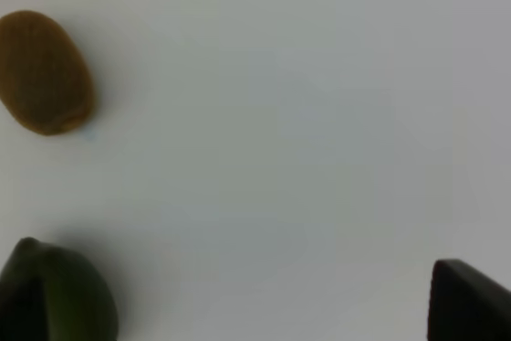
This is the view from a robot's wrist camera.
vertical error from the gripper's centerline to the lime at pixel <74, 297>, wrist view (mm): down 100
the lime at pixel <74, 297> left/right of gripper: left
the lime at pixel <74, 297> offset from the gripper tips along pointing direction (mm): 131
